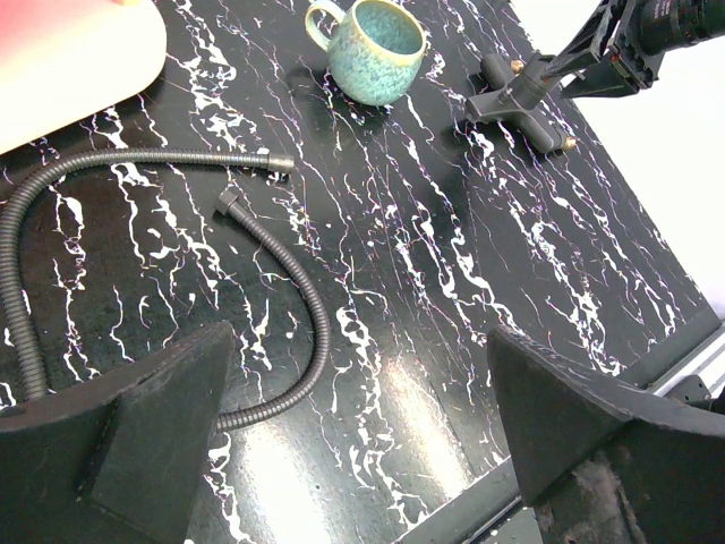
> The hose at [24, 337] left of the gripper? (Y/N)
Y
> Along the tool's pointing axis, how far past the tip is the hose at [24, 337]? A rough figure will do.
9cm
